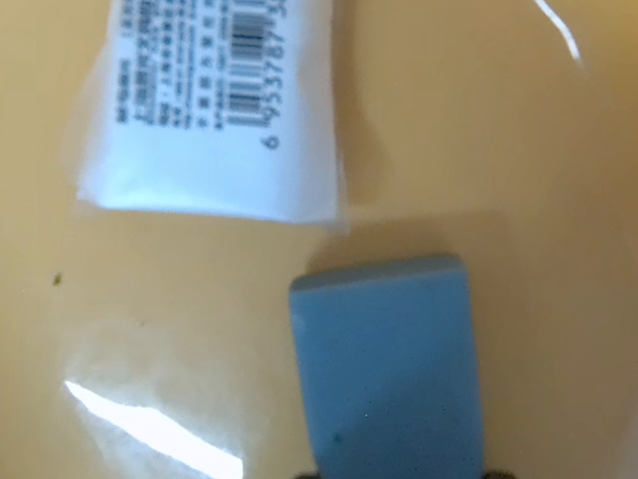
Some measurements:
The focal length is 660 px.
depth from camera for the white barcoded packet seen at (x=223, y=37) about 8.6 cm
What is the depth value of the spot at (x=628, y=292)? about 9.7 cm
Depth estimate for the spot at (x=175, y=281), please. about 10.5 cm
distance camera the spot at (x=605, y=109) about 9.1 cm
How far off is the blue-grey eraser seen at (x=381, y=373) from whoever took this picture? about 9.4 cm
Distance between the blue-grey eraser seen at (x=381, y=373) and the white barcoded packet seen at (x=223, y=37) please about 4.8 cm
